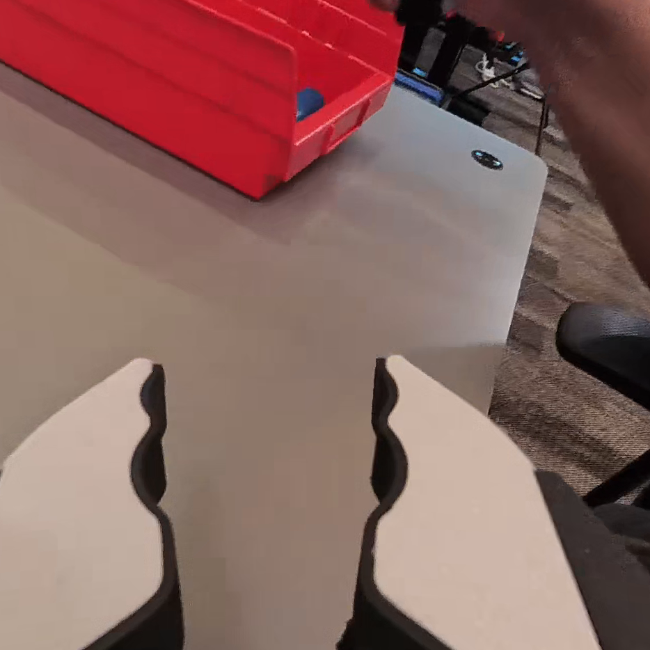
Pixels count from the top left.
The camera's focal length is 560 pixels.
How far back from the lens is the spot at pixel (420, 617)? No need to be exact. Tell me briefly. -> Close to 0.06 m.
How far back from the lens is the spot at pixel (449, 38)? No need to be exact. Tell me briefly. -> Close to 2.63 m.
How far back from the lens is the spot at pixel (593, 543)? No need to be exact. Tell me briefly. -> Close to 0.08 m.
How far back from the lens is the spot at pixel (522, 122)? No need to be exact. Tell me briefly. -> Close to 3.07 m.
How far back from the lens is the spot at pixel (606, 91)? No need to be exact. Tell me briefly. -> Close to 0.35 m.
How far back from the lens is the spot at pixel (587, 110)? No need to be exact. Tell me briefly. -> Close to 0.36 m.
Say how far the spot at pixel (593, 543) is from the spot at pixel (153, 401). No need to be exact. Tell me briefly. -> They're about 0.08 m apart.
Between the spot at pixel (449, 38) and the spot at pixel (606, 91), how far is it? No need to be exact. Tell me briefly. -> They're about 2.52 m apart.
